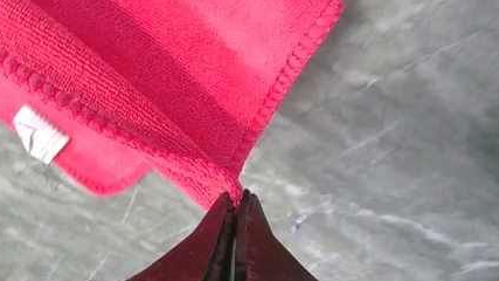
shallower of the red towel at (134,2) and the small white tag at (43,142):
the red towel
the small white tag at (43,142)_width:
1.0 inches
